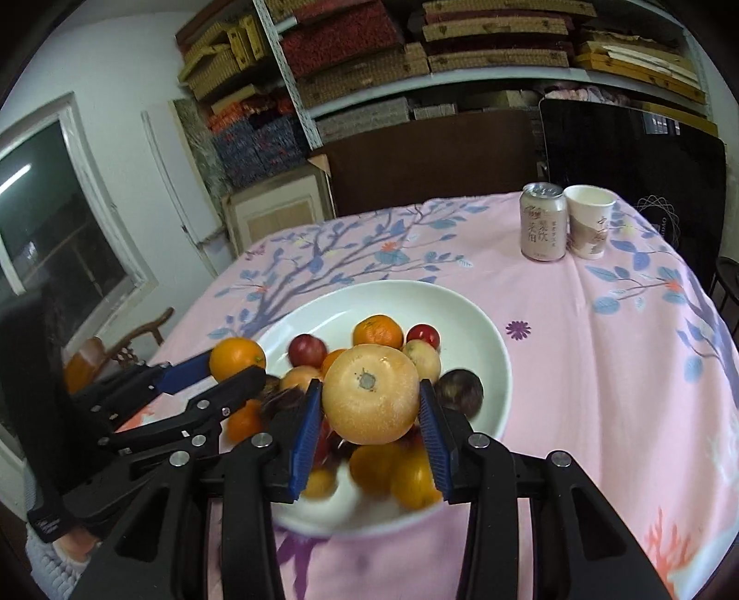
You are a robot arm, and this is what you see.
**Question:** Is `depth(the pale yellow round fruit at 370,393) - depth(the orange at 237,357)` positive or negative?
**Answer:** negative

**Question:** Suppose the orange at 237,357 and the pale yellow round fruit at 370,393 traded spots. Would the orange at 237,357 then be farther from the camera than the pale yellow round fruit at 370,393?
**Answer:** no

**Question:** Pick the item nearer the photo's left edge: the orange at 237,357 or the pale yellow round fruit at 370,393?
**Answer:** the orange

**Question:** Dragging the plate at 481,332 to the left in the image: toward the centre or away from the centre?
**Answer:** toward the centre

**Question:** From the camera's angle, does the orange at 237,357 head right if it's pushed at the pale yellow round fruit at 370,393?
**Answer:** yes

